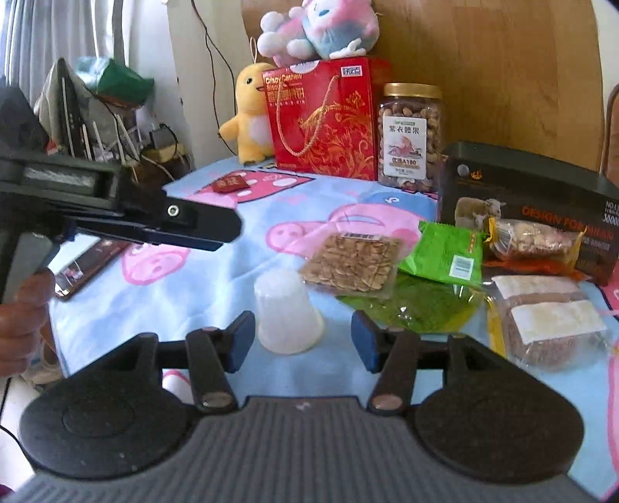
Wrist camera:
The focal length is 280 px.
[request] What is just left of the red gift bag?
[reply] A yellow plush toy
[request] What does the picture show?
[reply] A black gripper is poised around a white cup on a colourful tablecloth scattered with snacks, boxes and plush toys.
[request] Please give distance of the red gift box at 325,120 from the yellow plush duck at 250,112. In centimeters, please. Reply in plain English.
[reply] ~18.7 cm
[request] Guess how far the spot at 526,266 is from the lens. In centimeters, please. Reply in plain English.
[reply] Around 16.6 cm.
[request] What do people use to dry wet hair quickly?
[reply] A hair dryer
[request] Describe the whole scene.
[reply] A black gripper reaches over a table with a light blue cloth printed with pink cartoon shapes. An upside-down white cup sits between its jaws, with packaged snacks, a jar and a black box to the right and behind. Plush toys and a red gift bag are at the back, and a hand and another black device show at the left.
